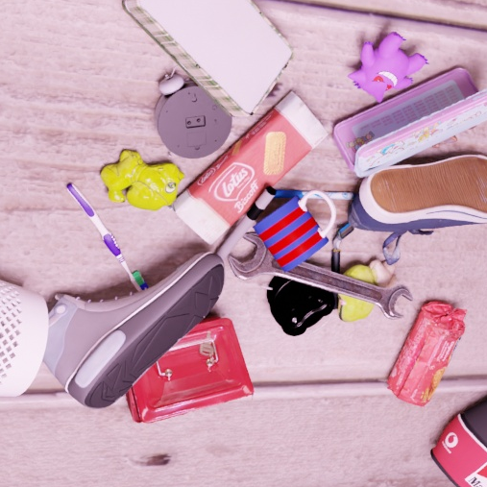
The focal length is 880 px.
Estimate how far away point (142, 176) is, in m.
1.10
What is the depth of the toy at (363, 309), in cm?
130.2
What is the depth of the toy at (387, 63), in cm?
116.2
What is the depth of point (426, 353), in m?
1.34
